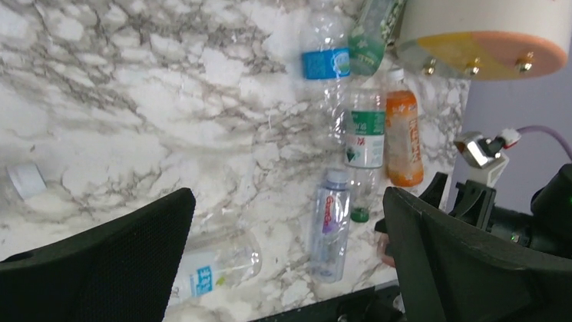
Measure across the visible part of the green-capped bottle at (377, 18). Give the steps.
Actual span ~ 5.6 cm
Edge pixels: (360, 12), (395, 25)
Span in the image = sqrt((395 - 360)**2 + (25 - 12)**2) = 37 px
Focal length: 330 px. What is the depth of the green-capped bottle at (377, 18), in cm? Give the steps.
Depth = focal length * actual span / span in the image = 330 * 5.6 / 37 = 49.9 cm
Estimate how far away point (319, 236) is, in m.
0.530
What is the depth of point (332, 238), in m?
0.522
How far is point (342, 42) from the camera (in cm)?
50.5
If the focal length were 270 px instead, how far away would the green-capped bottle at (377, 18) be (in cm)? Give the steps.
Depth = focal length * actual span / span in the image = 270 * 5.6 / 37 = 40.9 cm
